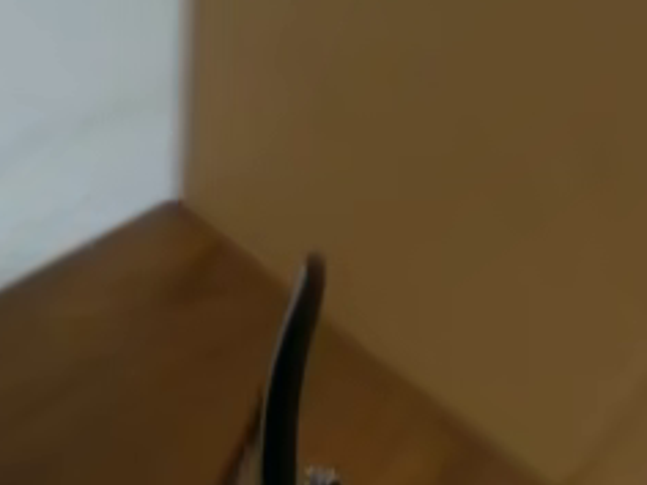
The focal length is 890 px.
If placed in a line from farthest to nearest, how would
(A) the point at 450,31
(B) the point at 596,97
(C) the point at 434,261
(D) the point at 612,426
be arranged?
(C) the point at 434,261
(D) the point at 612,426
(A) the point at 450,31
(B) the point at 596,97

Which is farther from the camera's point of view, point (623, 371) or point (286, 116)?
point (286, 116)

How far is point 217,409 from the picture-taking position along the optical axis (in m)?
0.66

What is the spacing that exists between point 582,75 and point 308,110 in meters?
0.22

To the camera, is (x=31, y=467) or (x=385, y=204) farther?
(x=385, y=204)

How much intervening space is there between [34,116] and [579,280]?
39.0cm

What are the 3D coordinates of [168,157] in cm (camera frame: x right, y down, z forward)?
(-13.9, -7.5, 78.6)

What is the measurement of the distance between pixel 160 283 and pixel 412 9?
32.2 cm

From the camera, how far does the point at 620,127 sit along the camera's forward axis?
495mm

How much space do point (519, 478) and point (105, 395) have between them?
30.8cm

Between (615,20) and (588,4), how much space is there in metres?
0.02

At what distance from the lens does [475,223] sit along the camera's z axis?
23.29 inches

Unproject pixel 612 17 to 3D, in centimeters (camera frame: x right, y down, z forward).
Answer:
(14.8, -11.6, 47.2)

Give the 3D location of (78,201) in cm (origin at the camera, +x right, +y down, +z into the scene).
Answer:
(-20.2, -3.4, 71.8)

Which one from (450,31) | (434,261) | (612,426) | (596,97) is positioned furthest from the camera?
(434,261)

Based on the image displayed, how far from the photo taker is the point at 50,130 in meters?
0.65

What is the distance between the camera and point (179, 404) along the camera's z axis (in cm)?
65.1

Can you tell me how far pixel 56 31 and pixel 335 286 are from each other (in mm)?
288

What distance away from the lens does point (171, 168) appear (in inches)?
31.33

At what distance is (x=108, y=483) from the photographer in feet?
1.94

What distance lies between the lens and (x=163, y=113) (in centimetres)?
74.7

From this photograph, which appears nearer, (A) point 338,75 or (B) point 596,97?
(B) point 596,97

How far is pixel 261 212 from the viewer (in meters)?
0.74
